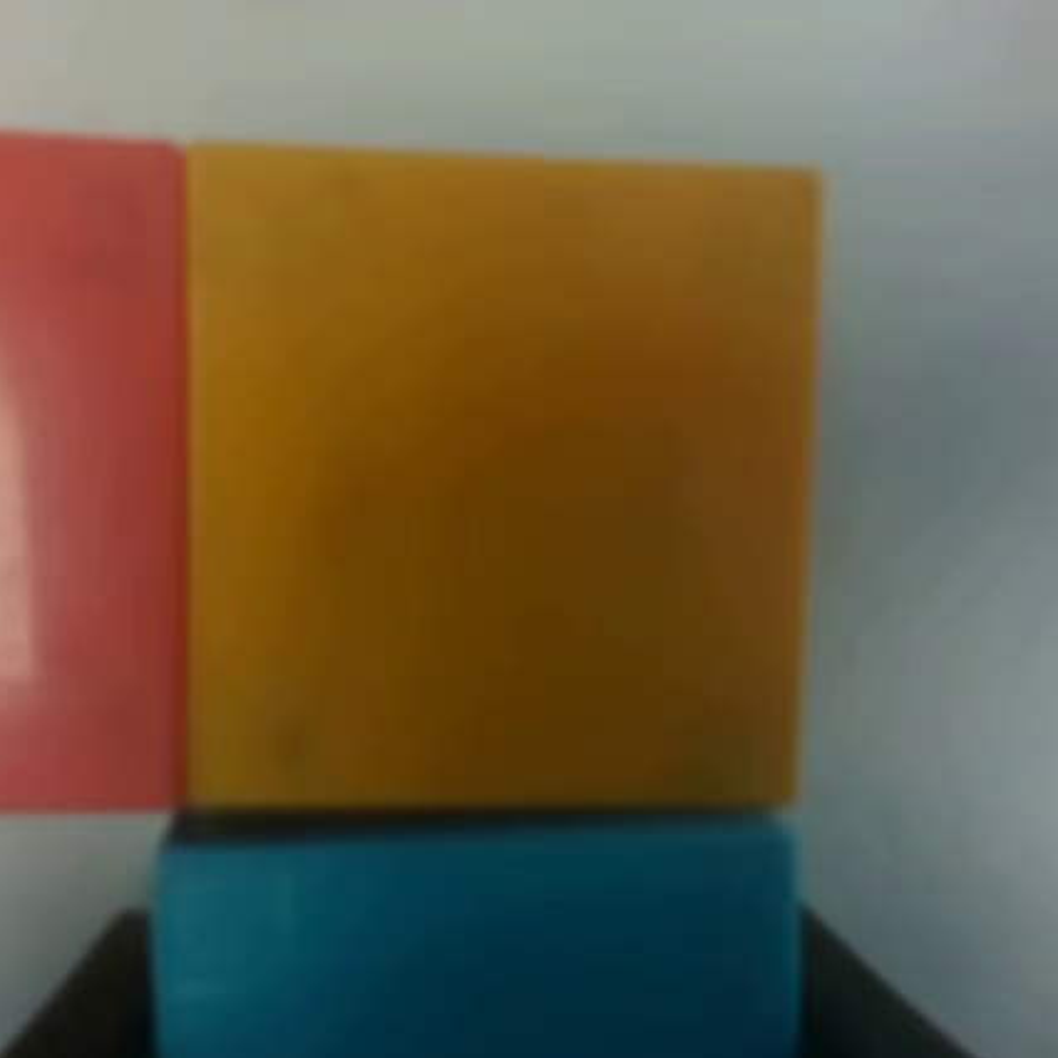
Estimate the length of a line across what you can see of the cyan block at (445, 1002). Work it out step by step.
Physical span: about 4.4 cm
Opposite edges: (155, 1002), (798, 1002)
Span in the image = 798 - 155 = 643 px
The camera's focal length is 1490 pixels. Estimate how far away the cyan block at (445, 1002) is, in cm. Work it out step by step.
Distance from the camera = focal length * physical span / span in the image = 1490 * 4.4 / 643 = 10.2 cm
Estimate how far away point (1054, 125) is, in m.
0.139
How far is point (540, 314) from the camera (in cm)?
9.7
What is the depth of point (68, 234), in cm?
9.5
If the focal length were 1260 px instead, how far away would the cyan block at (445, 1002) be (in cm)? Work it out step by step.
Distance from the camera = focal length * physical span / span in the image = 1260 * 4.4 / 643 = 8.6 cm
